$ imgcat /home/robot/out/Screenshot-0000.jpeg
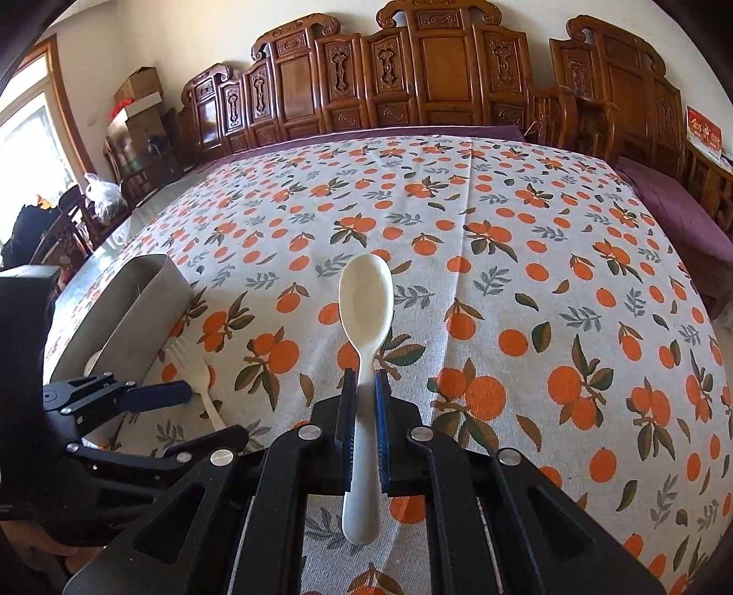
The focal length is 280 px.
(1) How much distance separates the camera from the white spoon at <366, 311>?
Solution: 15.4 cm.
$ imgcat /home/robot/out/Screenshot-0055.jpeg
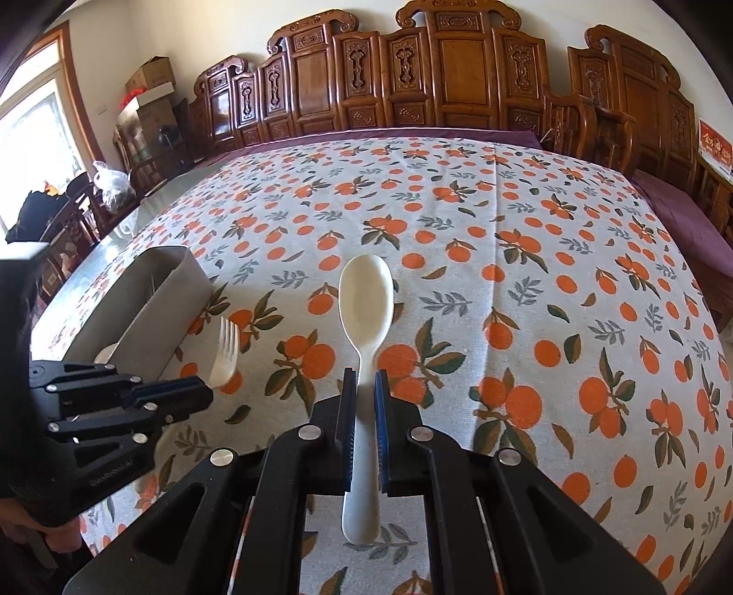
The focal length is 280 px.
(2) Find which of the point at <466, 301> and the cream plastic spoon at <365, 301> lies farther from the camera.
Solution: The point at <466, 301>.
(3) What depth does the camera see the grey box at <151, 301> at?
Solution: 18.6 cm.
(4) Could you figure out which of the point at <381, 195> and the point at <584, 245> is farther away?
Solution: The point at <381, 195>.
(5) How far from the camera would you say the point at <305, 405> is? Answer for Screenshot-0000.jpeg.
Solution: 16.5 cm.
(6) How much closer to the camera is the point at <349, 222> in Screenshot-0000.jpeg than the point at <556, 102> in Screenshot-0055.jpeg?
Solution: 25.3 cm.
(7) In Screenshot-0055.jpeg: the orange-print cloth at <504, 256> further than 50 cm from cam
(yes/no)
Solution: No.
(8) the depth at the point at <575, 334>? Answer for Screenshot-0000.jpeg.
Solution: 15.7 cm.
